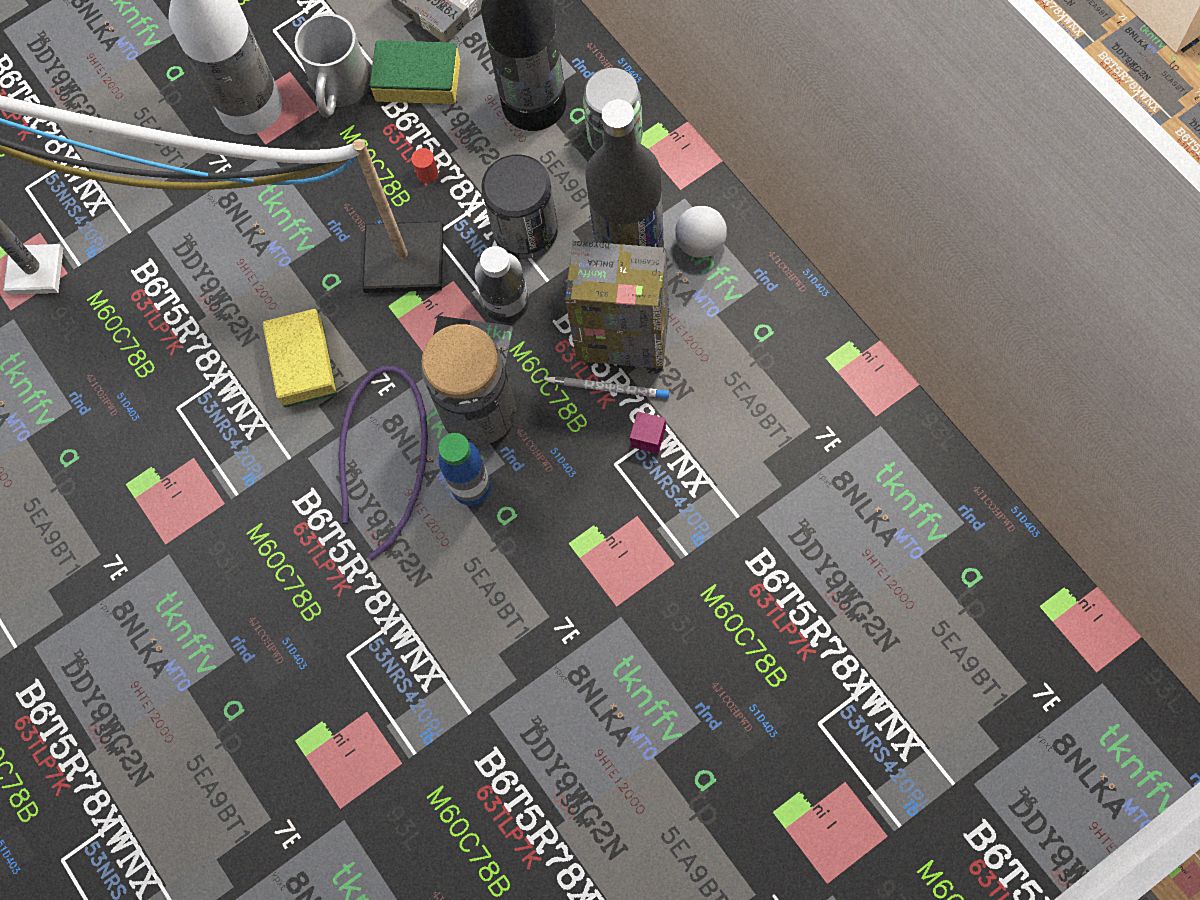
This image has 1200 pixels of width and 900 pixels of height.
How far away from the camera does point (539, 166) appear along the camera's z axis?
5.483 ft

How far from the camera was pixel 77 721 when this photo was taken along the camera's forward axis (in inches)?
63.62

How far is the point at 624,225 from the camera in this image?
1601 millimetres

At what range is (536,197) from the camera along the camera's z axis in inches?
65.33

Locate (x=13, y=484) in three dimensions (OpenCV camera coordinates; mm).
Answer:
(-638, 38, 1706)

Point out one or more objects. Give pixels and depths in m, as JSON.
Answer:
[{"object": "sponge", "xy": [299, 358], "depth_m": 1.700}, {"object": "pen", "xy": [608, 387], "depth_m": 1.694}]

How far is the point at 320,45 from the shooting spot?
1824 mm

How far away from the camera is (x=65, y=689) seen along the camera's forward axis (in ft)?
5.340

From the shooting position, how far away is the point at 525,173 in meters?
1.670

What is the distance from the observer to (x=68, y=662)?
64.44 inches

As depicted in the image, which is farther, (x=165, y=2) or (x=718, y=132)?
(x=718, y=132)

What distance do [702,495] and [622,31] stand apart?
1258 mm

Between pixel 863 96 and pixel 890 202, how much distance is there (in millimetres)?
183

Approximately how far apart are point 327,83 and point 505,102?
20.6 centimetres

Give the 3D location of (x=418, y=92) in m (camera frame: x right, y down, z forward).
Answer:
(-0.209, -0.412, 1.809)

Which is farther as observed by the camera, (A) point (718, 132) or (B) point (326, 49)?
(A) point (718, 132)

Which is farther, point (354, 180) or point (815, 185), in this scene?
point (815, 185)

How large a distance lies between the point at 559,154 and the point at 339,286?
0.963 feet
